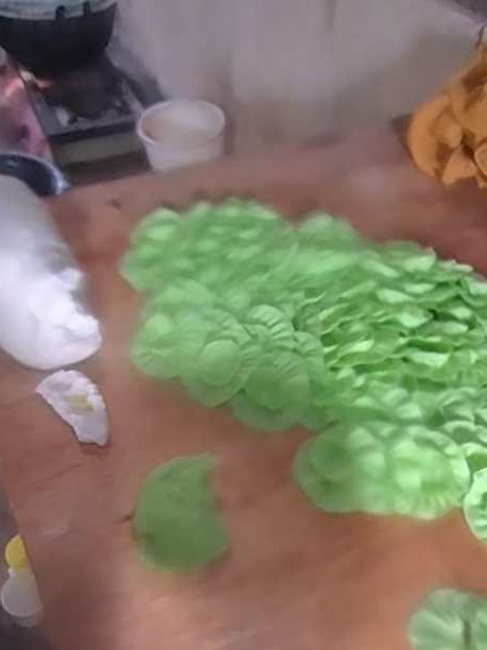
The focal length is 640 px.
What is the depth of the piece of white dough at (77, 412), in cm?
53.0
